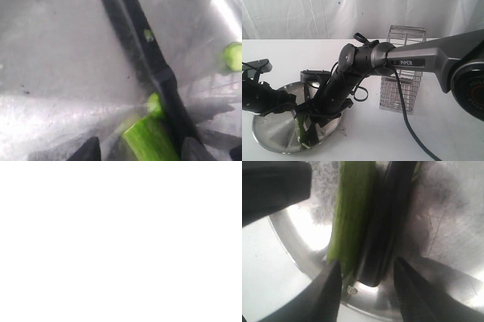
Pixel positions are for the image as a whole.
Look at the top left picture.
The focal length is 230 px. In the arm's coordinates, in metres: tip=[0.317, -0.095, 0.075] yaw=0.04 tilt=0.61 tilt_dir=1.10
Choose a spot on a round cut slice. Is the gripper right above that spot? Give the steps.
Round cut slice: at (239, 56)
Spot straight below the gripper: (119, 147)
Offset right in the image ≈ 0.111 m
Offset up in the image ≈ 0.081 m
Image right, in the arm's axes = (cos(yaw), sin(yaw)) = (cos(0.04), sin(0.04)) = (0.999, 0.040)
Image up, in the arm's axes = (-sin(yaw), cos(yaw)) = (-0.040, 0.999)
Move = offset right * image right + offset up * image up = 0.111 * (0.999, 0.040) + 0.081 * (-0.040, 0.999) = (0.108, 0.085) m
Target = tip + move = (0.317, -0.095) + (0.108, 0.085) = (0.425, -0.010) m
Distance to move = sqrt(0.108^2 + 0.085^2) = 0.137 m
Lined up (within 0.02 m)? 0.137 >= 0.02, so no
